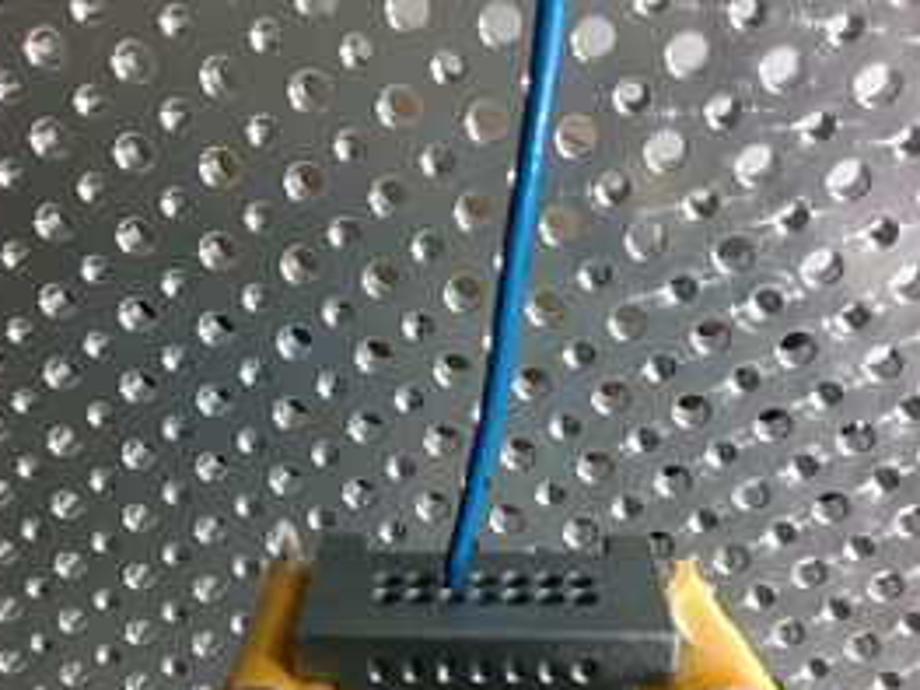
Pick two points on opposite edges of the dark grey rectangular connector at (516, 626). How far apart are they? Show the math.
Actual span ≈ 4.1 cm
Edges: (299, 624), (673, 628)
Apparent span = √((673 - 299)² + (628 - 624)²) = 374 px
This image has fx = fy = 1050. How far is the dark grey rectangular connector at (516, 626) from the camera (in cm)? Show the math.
Distance from the camera = focal length · actual span / apparent span = 1050 · 4.1 / 374 = 11.5 cm
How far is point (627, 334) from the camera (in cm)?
25.5
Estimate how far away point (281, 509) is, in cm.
28.6
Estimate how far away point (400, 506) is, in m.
0.282
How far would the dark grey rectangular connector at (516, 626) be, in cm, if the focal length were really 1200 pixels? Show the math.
Distance from the camera = focal length · actual span / apparent span = 1200 · 4.1 / 374 = 13.2 cm
